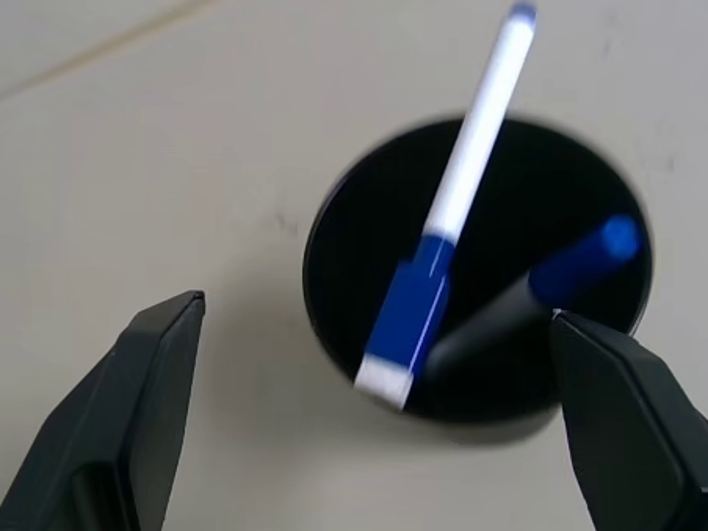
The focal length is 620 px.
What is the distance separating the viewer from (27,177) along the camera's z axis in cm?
39.6

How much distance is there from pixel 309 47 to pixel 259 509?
24.7 centimetres

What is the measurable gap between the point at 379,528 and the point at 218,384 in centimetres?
10.1

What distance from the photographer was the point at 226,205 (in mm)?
333

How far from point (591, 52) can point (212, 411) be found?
23.9cm

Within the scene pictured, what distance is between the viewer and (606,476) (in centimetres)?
10.1

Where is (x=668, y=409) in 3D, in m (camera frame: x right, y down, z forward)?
(0.045, 0.021, 0.091)

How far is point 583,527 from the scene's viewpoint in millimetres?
218

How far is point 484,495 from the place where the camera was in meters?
0.23

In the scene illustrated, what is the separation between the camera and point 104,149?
381mm

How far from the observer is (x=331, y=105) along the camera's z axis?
1.097 ft

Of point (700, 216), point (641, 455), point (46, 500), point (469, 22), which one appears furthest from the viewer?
point (469, 22)

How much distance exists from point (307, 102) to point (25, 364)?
0.22 meters

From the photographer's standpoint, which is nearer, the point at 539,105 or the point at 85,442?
the point at 85,442

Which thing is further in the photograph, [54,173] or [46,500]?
[54,173]

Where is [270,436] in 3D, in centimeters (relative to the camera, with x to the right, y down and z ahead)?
(-3.7, 7.5, 26.8)

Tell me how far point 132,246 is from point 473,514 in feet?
0.75

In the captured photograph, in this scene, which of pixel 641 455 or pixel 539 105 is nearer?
pixel 641 455

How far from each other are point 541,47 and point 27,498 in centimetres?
29.6

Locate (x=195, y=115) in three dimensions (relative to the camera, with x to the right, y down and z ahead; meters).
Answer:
(-0.094, -0.089, 0.366)

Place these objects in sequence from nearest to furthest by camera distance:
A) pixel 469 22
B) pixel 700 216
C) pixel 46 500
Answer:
pixel 46 500, pixel 700 216, pixel 469 22

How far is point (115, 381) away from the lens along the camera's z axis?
86 millimetres

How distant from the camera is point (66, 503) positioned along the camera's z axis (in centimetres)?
6.9
